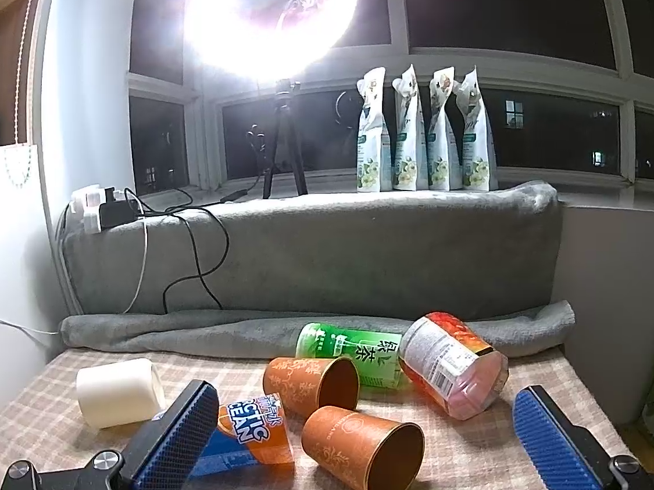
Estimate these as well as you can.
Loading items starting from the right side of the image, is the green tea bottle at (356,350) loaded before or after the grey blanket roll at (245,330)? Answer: Before.
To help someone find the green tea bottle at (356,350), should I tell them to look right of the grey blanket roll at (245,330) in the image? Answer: Yes.
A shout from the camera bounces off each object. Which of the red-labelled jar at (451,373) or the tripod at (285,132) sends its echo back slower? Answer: The tripod.
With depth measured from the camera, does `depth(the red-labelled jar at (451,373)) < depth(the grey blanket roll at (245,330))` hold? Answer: Yes.
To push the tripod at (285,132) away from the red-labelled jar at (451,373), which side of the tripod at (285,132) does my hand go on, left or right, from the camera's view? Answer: Right.
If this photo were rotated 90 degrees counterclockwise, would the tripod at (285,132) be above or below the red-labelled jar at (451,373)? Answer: Below.
